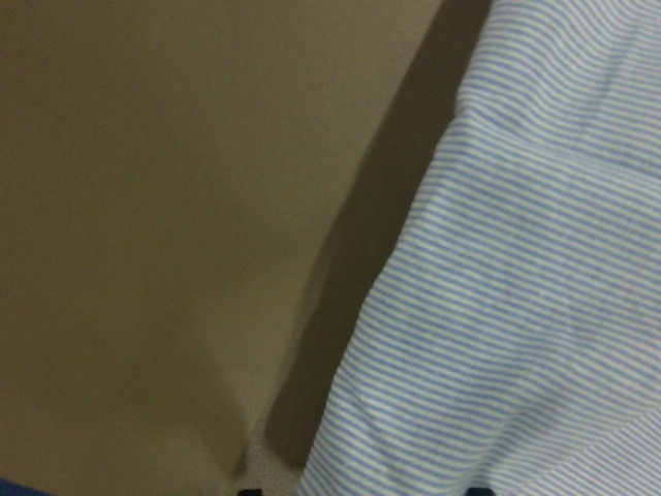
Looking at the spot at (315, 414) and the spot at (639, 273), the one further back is the spot at (315, 414).
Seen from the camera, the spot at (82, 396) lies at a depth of 145 mm.
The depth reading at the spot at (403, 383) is 137 mm.
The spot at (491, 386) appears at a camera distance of 138 mm.
